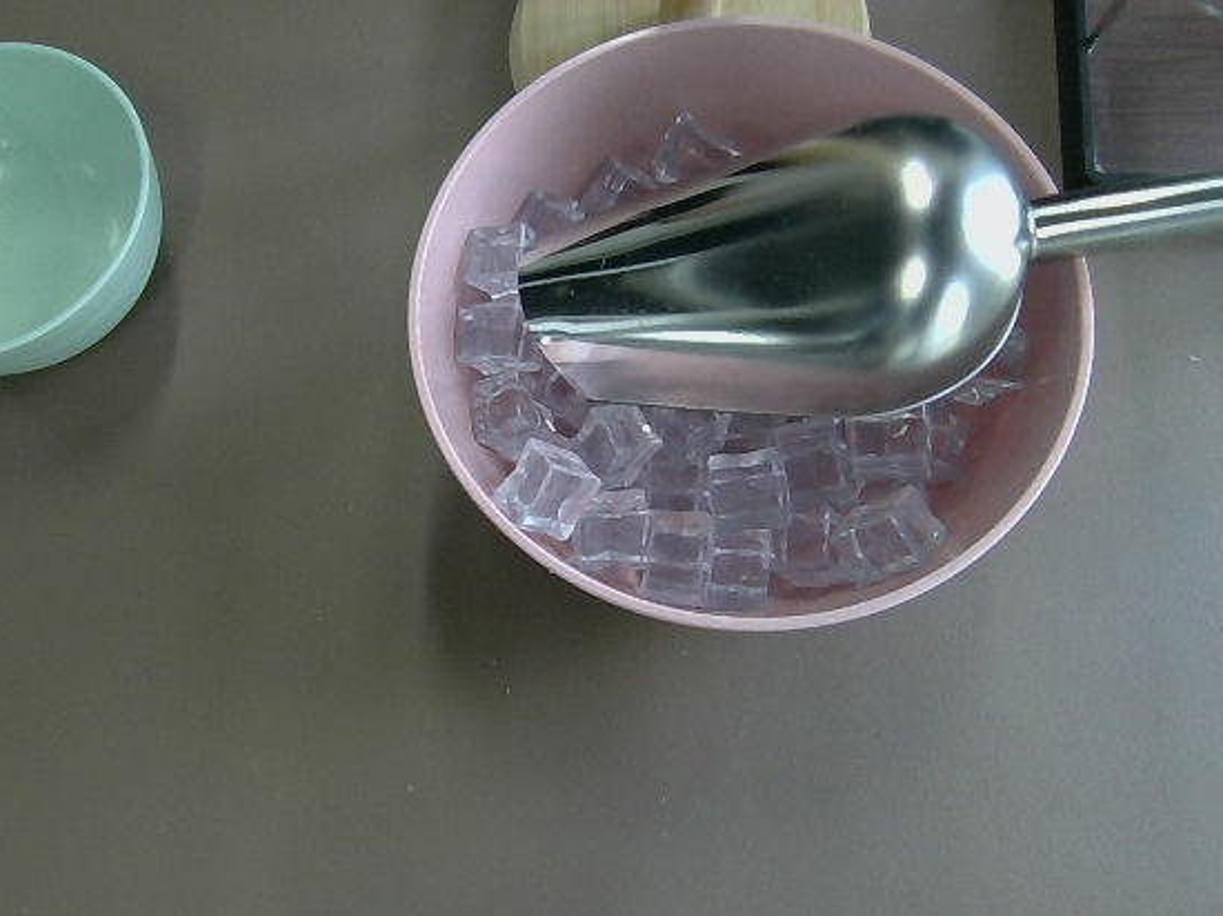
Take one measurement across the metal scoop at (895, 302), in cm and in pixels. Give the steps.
Physical size: about 8.1 cm
Opposite edges: (828, 138), (935, 397)
Size in pixels = sqrt((935 - 828)^2 + (397 - 138)^2) = 280 px
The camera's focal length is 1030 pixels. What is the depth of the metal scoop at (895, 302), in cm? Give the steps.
Distance = focal length * physical size / size in pixels = 1030 * 8.1 / 280 = 29.8 cm
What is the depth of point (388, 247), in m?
0.42
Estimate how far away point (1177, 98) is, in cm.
40.7
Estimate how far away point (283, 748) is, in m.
0.38
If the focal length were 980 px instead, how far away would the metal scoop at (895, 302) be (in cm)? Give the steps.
Distance = focal length * physical size / size in pixels = 980 * 8.1 / 280 = 28.4 cm
